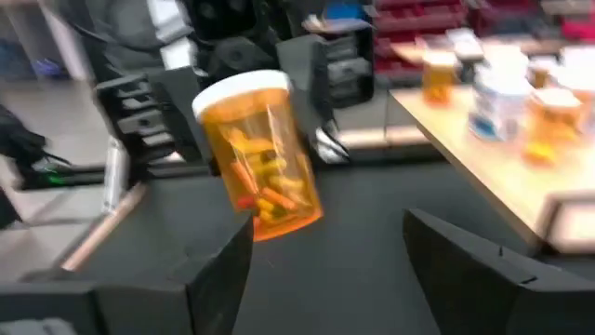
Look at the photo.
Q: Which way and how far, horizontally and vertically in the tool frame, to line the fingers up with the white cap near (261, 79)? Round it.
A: You'd move 3 cm to the left and 5 cm up.
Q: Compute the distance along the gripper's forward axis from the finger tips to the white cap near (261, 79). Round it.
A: Estimated 4 cm.
